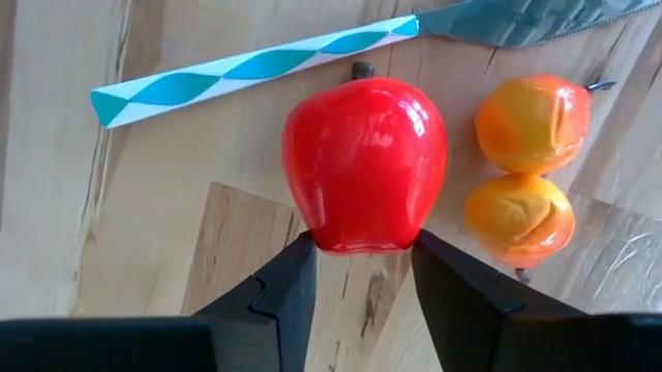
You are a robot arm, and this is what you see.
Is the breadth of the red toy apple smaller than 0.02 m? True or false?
False
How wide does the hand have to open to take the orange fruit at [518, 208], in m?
About 0.028 m
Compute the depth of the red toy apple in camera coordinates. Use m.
About 0.086 m
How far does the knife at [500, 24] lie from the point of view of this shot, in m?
About 0.113 m
